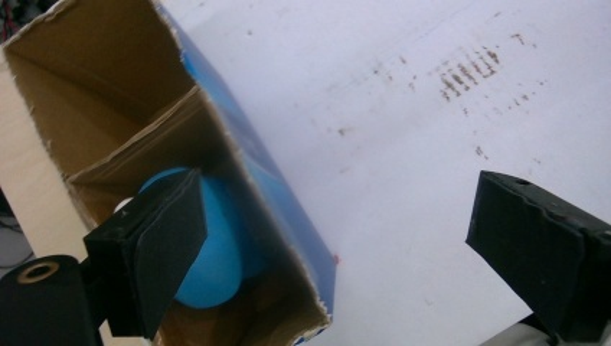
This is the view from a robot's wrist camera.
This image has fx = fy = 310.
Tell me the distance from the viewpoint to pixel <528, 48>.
12.9 in
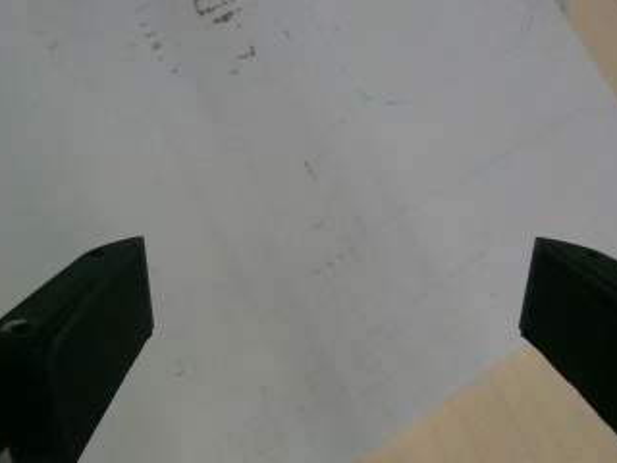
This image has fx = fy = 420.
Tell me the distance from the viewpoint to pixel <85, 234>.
10.3 in
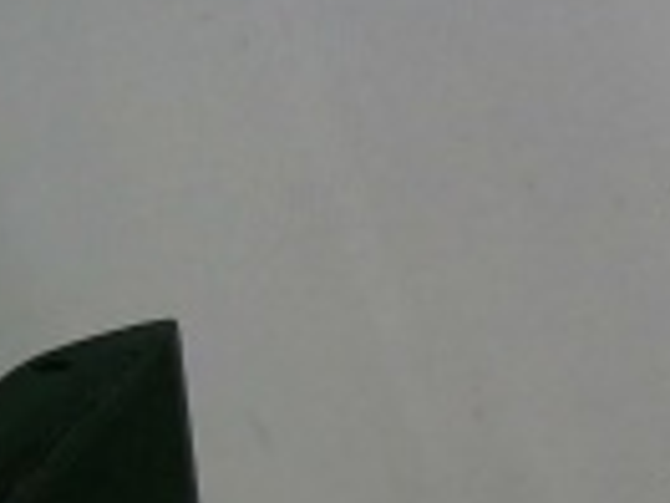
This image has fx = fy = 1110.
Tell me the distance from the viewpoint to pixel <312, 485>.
10.8 in
